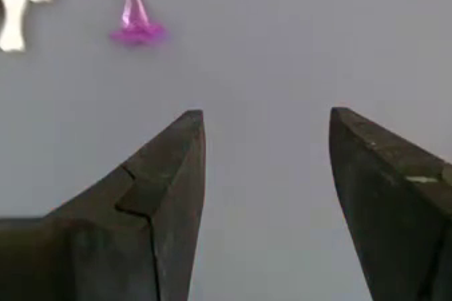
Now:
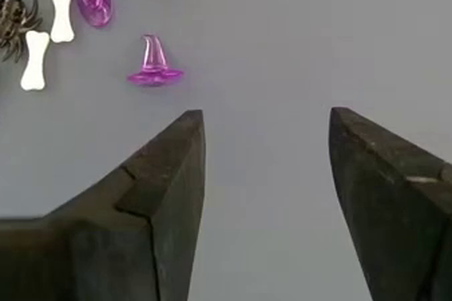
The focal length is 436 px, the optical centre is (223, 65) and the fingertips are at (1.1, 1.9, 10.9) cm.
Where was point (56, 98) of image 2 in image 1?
[37, 59]
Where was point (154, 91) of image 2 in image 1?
[137, 50]
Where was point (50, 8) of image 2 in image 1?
out of view
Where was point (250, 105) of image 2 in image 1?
[237, 63]
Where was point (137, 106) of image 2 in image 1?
[119, 67]
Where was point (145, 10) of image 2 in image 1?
out of view
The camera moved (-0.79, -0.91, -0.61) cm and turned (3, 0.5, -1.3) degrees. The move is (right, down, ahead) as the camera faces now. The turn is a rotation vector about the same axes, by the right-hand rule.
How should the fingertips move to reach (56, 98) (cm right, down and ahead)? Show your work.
In image 1: (37, 59)
Lens distortion: small
Without the rotation = (37, 59) rotated by (-3, -0.5, 1.3) degrees = (32, 78)
Parallax in x = 32 - 56 = -24 px
Pixels from centre = 32 - 223 = -191 px
Depth = (focal length * move right - pixels from centre * move ahead) / parallax = (436 * (-0.79) - (-191) * (-0.61)) / (-24) = (-344.44 - 116.51) / (-24) = -460.95 / (-24) = 19.2 cm
Right of the camera = (x - centre x) * depth / focal length = (56 - 223) * 19.2 / 436 = -7.4 cm
Down from the camera = (y - centre y) * depth / focal length = (98 - 65) * 19.2 / 436 = 1.5 cm
Offset = (right, down, depth) - fingertips = (-7.4, 1.5, 19.2) - (1.1, 1.9, 10.9) = (-8.5, -0.4, 8.3) cm
Between the fingers? no
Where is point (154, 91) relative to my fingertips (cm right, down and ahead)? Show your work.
In image 1: (137, 50)
Lens distortion: small
Without the rotation = (137, 50) rotated by (-3, -0.5, 1.3) degrees = (133, 71)
Parallax in x = 133 - 154 = -21 px
Pixels from centre = 133 - 223 = -90 px
Depth = (focal length * move right - pixels from centre * move ahead) / parallax = (436 * (-0.79) - (-90) * (-0.61)) / (-21) = (-344.44 - 54.9) / (-21) = -399.34 / (-21) = 19.0 cm
Right of the camera = (x - centre x) * depth / focal length = (154 - 223) * 19.0 / 436 = -3.0 cm
Down from the camera = (y - centre y) * depth / focal length = (91 - 65) * 19.0 / 436 = 1.1 cm
Offset = (right, down, depth) - fingertips = (-3.0, 1.1, 19.0) - (1.1, 1.9, 10.9) = (-4.1, -0.8, 8.1) cm
Between the fingers? no
